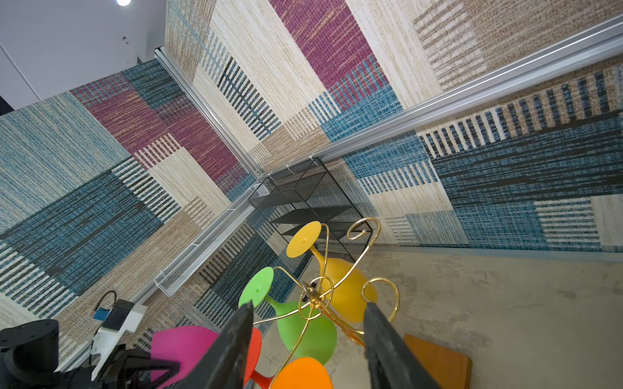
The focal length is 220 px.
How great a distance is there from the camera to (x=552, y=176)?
1.288 ft

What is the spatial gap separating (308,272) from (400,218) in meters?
0.44

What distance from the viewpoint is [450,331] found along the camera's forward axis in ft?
1.48

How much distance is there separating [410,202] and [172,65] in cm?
91.4

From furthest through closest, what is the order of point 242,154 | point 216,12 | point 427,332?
1. point 242,154
2. point 216,12
3. point 427,332

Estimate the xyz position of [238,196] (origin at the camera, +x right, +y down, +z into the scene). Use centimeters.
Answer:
(-28.3, 1.6, 89.9)

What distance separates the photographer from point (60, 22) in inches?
66.21

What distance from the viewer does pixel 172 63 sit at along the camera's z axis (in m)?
0.79

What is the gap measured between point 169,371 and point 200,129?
28.11 inches

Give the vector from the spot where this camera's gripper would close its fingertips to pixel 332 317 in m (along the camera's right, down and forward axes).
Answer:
(0.033, 0.104, 0.195)

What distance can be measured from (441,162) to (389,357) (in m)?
0.52

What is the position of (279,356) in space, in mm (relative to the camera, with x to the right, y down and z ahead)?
(-87, 476, 677)

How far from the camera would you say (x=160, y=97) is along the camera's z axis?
0.77 meters

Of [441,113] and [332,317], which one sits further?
[441,113]

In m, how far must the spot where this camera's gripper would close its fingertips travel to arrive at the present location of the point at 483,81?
0.37

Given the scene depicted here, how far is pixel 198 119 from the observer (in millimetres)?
838

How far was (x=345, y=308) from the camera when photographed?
1.255 feet

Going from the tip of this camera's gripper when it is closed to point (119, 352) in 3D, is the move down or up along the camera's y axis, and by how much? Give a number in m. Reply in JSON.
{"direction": "down", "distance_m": 0.189}

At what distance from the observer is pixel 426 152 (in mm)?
493

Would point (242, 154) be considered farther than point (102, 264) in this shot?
Yes

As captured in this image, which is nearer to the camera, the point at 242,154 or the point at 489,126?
the point at 489,126

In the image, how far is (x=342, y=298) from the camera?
14.81 inches

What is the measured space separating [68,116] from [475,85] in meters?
0.97

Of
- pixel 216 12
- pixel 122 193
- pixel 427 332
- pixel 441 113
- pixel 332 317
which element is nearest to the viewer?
pixel 332 317

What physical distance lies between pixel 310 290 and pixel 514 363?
0.38 m

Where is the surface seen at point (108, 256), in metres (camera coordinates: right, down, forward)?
(-0.575, 0.175, 0.630)

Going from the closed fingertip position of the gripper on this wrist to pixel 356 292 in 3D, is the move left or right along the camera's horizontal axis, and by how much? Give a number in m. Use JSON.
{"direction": "right", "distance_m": 0.084}
